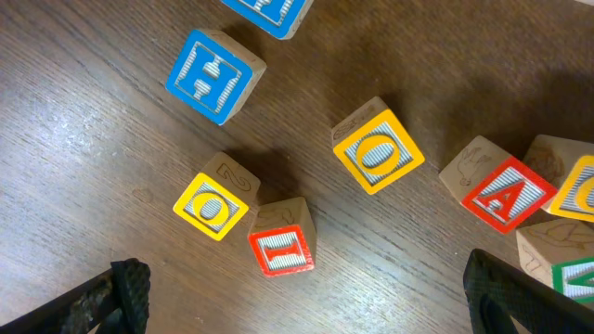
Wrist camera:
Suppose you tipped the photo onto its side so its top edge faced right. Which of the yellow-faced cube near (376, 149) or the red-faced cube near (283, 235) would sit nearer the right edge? the yellow-faced cube
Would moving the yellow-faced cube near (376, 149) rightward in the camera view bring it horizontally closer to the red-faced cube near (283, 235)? no
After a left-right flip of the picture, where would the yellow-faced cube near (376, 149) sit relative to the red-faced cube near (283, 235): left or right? left
